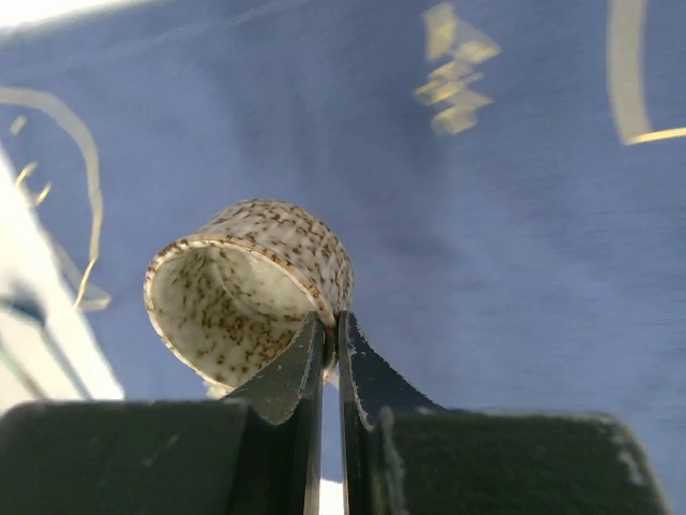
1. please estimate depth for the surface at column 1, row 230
Around 42.3 centimetres.
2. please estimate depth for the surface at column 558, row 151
Around 20.9 centimetres.
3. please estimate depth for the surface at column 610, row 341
Around 24.3 centimetres.
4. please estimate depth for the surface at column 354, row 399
Around 7.7 centimetres.
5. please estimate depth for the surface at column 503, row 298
Around 25.5 centimetres.
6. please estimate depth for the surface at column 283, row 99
Around 25.0 centimetres.
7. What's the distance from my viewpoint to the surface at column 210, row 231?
Somewhere near 13.7 centimetres.
